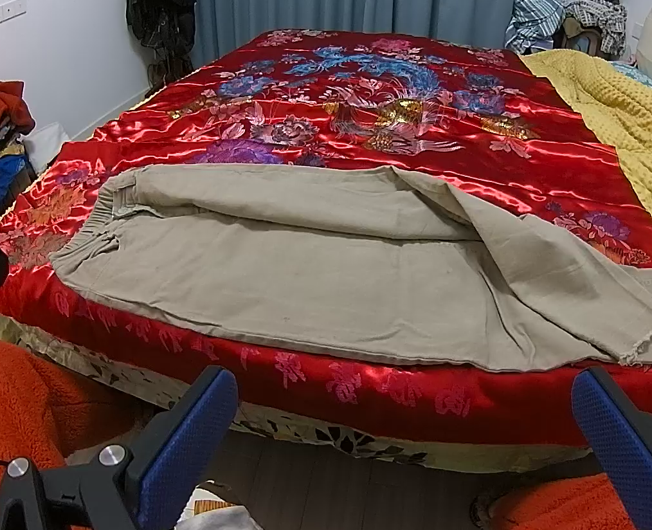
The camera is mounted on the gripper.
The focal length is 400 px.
**Tell me the distance from the camera to the point at (635, 322).
A: 39 cm
B: 11 cm
C: 21 cm
D: 6 cm**
A

**Tell me the distance from the camera to the point at (643, 398).
A: 15 cm
B: 34 cm**
B

**Tell me the distance from the camera to the point at (454, 355).
A: 81 cm
B: 39 cm
C: 19 cm
D: 9 cm**
B

**Tell me the distance from the camera to the point at (227, 28).
A: 528 cm
B: 256 cm
C: 1090 cm**
B

**Tell me the distance from the camera to the point at (244, 69).
A: 137 cm
B: 424 cm
C: 746 cm
D: 241 cm**
A

**Tell me the distance from the camera to the point at (431, 303).
A: 23 cm
B: 46 cm
C: 91 cm**
B

**i need the depth for the point at (482, 35)
A: 65 cm
B: 118 cm
C: 35 cm
D: 216 cm**
D

